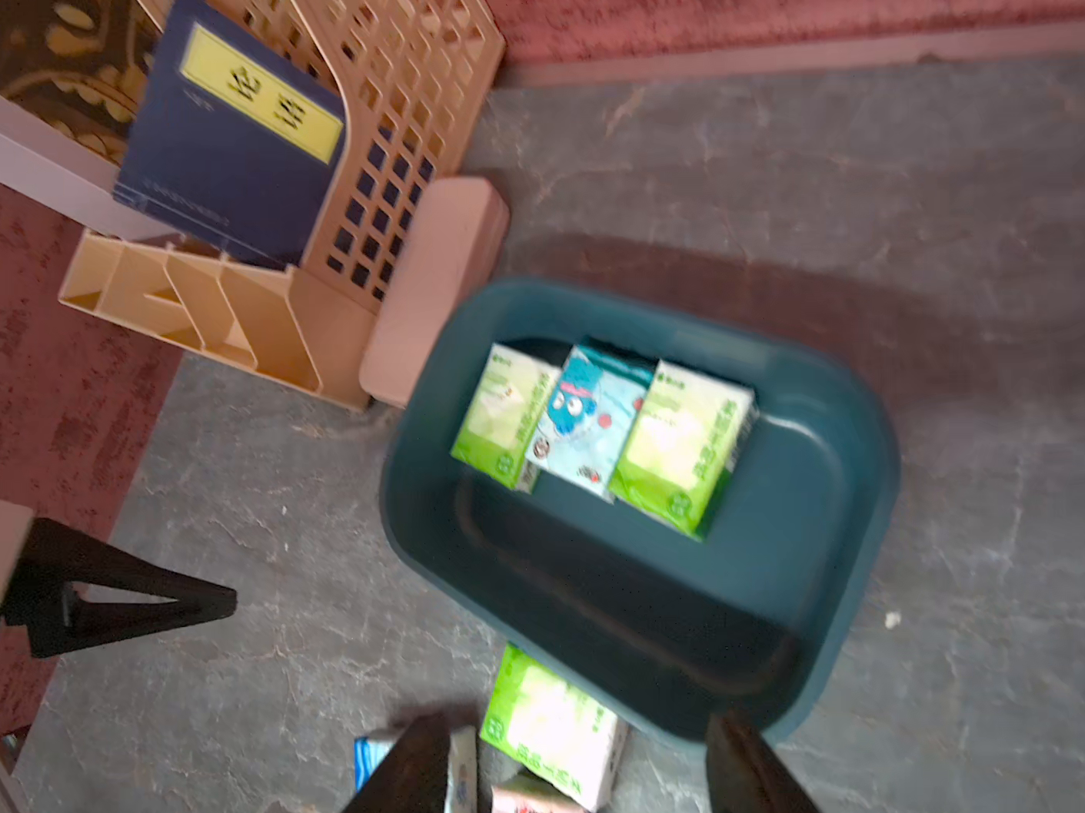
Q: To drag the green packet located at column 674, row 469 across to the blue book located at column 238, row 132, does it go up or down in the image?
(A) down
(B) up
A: (B) up
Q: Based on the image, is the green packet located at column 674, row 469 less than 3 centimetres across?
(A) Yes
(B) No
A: (B) No
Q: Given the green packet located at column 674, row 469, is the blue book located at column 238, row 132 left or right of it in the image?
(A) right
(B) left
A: (B) left
